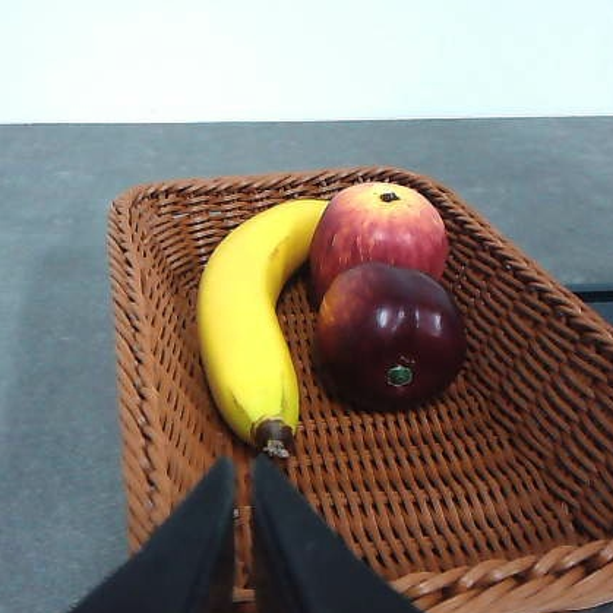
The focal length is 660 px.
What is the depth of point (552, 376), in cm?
27.4
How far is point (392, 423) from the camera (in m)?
0.291
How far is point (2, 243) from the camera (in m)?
0.450
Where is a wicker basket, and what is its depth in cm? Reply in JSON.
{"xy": [584, 405], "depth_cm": 25.8}
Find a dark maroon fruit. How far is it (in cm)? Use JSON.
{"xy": [392, 335], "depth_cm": 27.0}
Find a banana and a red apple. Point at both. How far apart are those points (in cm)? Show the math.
Banana: at (246, 318), depth ≈ 29.2 cm
Red apple: at (379, 228), depth ≈ 31.8 cm
Gap in the image plane ≈ 7.7 cm
Depth gap = 31.8 − 29.2 = 2.6 cm
Total distance = √(gap in the image plane² + depth gap²) = √(7.7² + 2.6²) = 8.1 cm
